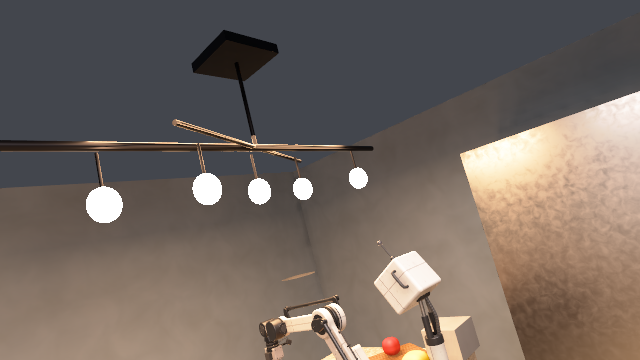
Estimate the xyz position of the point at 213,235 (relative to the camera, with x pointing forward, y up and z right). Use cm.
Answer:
(491.7, -72.9, -139.8)

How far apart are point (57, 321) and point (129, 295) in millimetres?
658

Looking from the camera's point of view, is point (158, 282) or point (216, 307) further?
point (216, 307)

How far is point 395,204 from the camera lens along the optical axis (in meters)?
4.968

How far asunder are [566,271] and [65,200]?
4609 mm

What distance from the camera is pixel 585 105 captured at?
3513 millimetres

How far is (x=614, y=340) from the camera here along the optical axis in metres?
2.620

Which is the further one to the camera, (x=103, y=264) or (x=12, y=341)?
(x=103, y=264)

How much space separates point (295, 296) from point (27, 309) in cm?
320.4

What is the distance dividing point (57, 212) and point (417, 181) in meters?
4.008

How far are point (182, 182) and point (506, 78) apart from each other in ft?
13.119

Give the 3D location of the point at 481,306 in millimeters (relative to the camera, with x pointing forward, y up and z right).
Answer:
(4277, -1445, 1844)

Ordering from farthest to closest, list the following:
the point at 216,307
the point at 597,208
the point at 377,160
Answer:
the point at 377,160 → the point at 216,307 → the point at 597,208

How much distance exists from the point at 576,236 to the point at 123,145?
117.78 inches

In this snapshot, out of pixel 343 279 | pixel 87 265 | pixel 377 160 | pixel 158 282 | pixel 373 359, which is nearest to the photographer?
pixel 373 359

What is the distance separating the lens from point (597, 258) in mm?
2659

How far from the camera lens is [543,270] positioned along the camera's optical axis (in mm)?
2895

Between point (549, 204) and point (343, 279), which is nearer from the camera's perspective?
point (549, 204)

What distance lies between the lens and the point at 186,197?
480.4 cm

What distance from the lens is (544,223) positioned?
113.07 inches

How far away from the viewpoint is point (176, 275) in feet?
14.541

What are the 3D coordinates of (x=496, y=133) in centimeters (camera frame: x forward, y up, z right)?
(406.1, 50.4, 191.4)

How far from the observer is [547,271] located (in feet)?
9.438
